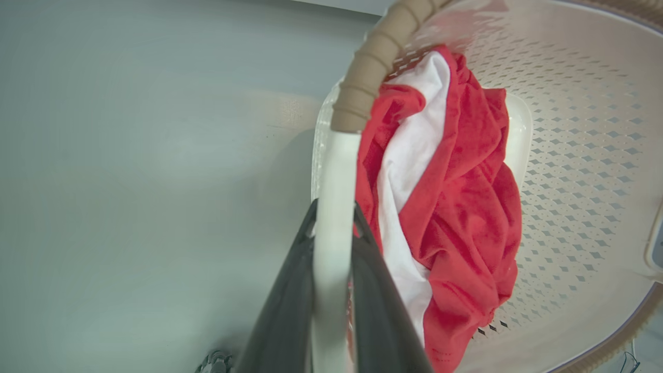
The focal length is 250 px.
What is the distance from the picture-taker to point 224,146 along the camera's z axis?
335 mm

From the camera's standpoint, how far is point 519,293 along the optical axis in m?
0.23

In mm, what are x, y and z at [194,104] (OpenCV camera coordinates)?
(-185, -127, 335)

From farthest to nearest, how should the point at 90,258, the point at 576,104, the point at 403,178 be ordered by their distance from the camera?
1. the point at 90,258
2. the point at 576,104
3. the point at 403,178

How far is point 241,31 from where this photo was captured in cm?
34.6

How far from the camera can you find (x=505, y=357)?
0.20 meters

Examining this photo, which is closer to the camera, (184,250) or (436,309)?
(436,309)

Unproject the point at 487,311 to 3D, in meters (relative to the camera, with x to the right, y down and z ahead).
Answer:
(0.093, 0.067, 0.151)

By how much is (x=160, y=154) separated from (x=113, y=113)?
7.5 centimetres

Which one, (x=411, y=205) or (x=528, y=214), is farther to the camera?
(x=528, y=214)

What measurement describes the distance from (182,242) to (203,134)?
0.15 m

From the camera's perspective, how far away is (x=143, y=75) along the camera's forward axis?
318 mm

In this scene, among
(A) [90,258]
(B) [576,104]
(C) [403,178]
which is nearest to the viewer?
(C) [403,178]

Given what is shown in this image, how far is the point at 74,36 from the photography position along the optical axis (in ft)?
0.93

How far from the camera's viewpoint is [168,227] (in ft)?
1.10

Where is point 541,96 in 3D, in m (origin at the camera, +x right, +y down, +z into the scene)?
(0.176, -0.087, 0.208)

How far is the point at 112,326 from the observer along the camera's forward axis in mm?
326

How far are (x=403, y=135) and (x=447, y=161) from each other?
27 millimetres

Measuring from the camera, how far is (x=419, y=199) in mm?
131

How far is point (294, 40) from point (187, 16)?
143mm

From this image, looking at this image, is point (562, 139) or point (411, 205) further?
point (562, 139)

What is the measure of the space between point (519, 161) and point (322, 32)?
31.7 centimetres

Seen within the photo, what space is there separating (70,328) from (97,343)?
0.127 feet
